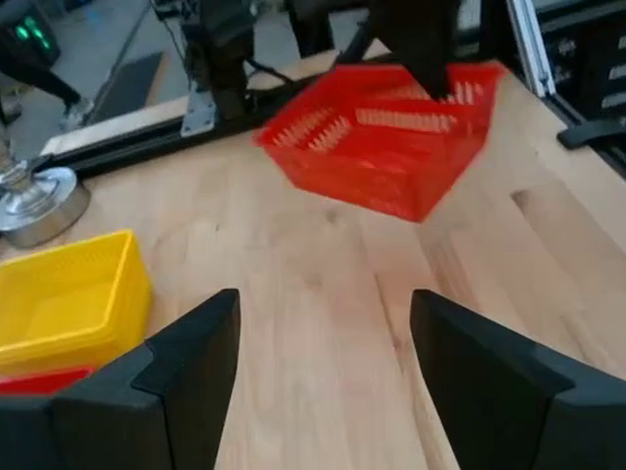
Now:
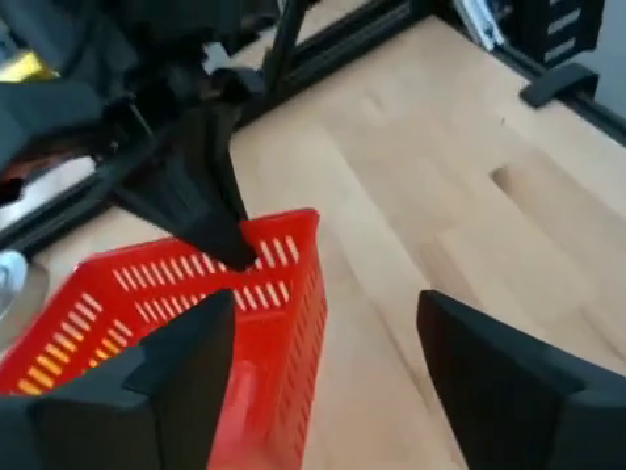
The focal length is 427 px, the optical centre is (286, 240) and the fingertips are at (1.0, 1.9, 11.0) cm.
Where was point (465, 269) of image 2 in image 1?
[467, 266]
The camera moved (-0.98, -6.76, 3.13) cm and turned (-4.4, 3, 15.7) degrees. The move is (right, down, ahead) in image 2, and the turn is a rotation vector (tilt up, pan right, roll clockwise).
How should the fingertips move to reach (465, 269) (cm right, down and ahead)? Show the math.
Match in image 1: (467, 266)
Lens distortion: small
Without the rotation = (467, 266) rotated by (4.4, -3, -15.7) degrees = (438, 187)
Parallax in y = 187 - 269 = -82 px
Pixels from centre = 187 - 240 = -53 px
Depth = (focal length × move down - pixels from centre × move ahead) / parallax = (427 × (-6.76) - (-53) × 3.13) / (-82) = (-2886.52 - (-165.89)) / (-82) = -2720.63 / (-82) = 33.2 cm
Right of the camera = (x - centre x) × depth / focal length = (465 - 286) × 33.2 / 427 = 13.9 cm
Down from the camera = (y - centre y) × depth / focal length = (269 - 240) × 33.2 / 427 = 2.3 cm
Offset = (right, down, depth) - fingertips = (13.9, 2.3, 33.2) - (1.0, 1.9, 11.0) = (12.9, 0.4, 22.2) cm
Between the fingers? no
